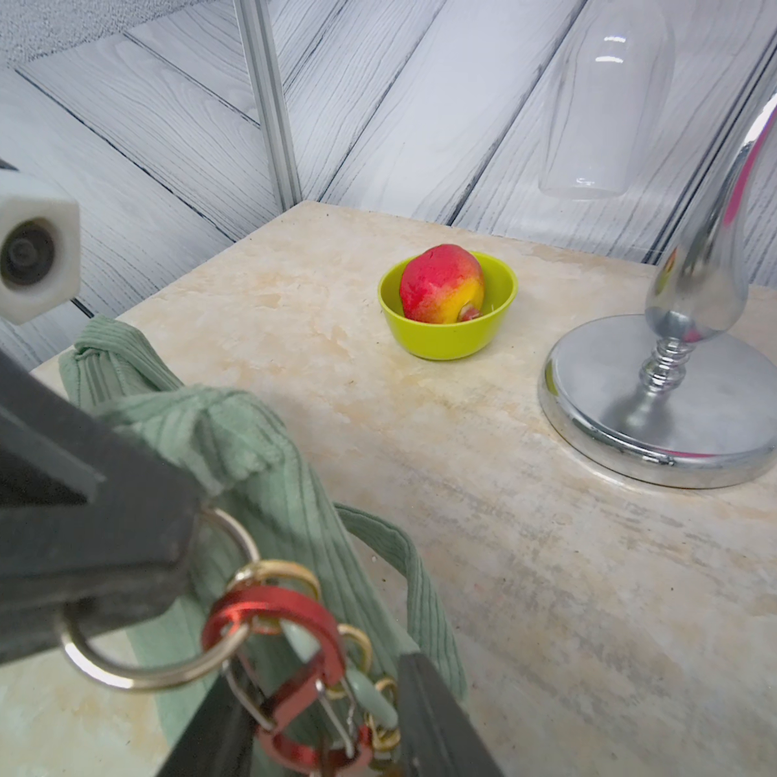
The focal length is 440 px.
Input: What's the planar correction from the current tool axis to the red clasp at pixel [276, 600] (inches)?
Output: left: 0.4in and up: 1.1in
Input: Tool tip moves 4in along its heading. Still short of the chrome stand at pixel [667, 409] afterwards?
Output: yep
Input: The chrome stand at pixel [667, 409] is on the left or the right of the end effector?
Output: right
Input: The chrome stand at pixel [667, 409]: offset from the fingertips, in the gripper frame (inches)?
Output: right: 8.3in, down: 1.3in and forward: 7.2in
